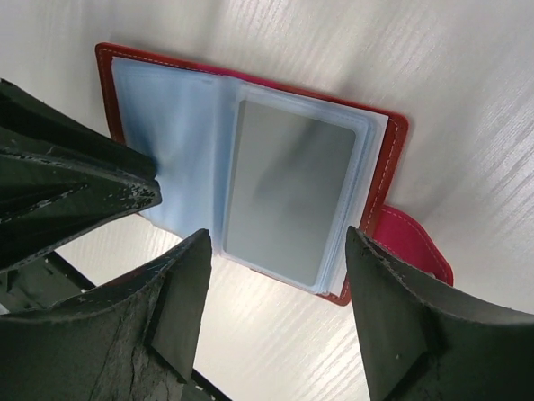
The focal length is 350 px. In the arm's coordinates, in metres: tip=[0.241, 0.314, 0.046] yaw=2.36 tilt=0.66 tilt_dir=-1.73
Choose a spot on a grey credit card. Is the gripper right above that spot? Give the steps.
Grey credit card: pixel (290, 162)
Where the gripper would land: (299, 214)
Gap right in the image ≈ -0.005 m
Gap up in the image ≈ 0.026 m
Image right, in the arm's axes = (cos(yaw), sin(yaw)) = (cos(2.36), sin(2.36)) = (-0.710, 0.704)
Image up, in the arm's axes = (-sin(yaw), cos(yaw)) = (-0.704, -0.710)
Move = gap right × image right + gap up × image up = -0.005 × (-0.710, 0.704) + 0.026 × (-0.704, -0.710) = (-0.015, -0.022) m
New position = tip + move = (0.241, 0.314) + (-0.015, -0.022) = (0.226, 0.292) m
Distance to move = √((-0.015)² + (-0.022)²) = 0.027 m
Lined up (within 0.02 m)? 0.027 ≥ 0.02, so no
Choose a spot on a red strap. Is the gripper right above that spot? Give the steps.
Red strap: pixel (398, 234)
Where the gripper would land: (299, 214)
Gap right in the image ≈ 0.046 m
Gap up in the image ≈ -0.002 m
Image right, in the arm's axes = (cos(yaw), sin(yaw)) = (cos(2.36), sin(2.36)) = (-0.710, 0.704)
Image up, in the arm's axes = (-sin(yaw), cos(yaw)) = (-0.704, -0.710)
Move = gap right × image right + gap up × image up = 0.046 × (-0.710, 0.704) + (-0.002) × (-0.704, -0.710) = (-0.031, 0.034) m
New position = tip + move = (0.241, 0.314) + (-0.031, 0.034) = (0.210, 0.348) m
Distance to move = √((-0.031)² + 0.034²) = 0.046 m
Lined up (within 0.02 m)? 0.046 ≥ 0.02, so no
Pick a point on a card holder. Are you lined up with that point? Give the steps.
Card holder: pixel (196, 117)
Where the gripper would land: (299, 214)
Gap right in the image ≈ -0.055 m
Gap up in the image ≈ 0.043 m
Image right, in the arm's axes = (cos(yaw), sin(yaw)) = (cos(2.36), sin(2.36)) = (-0.710, 0.704)
Image up, in the arm's axes = (-sin(yaw), cos(yaw)) = (-0.704, -0.710)
Move = gap right × image right + gap up × image up = -0.055 × (-0.710, 0.704) + 0.043 × (-0.704, -0.710) = (0.009, -0.069) m
New position = tip + move = (0.241, 0.314) + (0.009, -0.069) = (0.250, 0.245) m
Distance to move = √(0.009² + (-0.069)²) = 0.070 m
Lined up (within 0.02 m)? 0.070 ≥ 0.02, so no
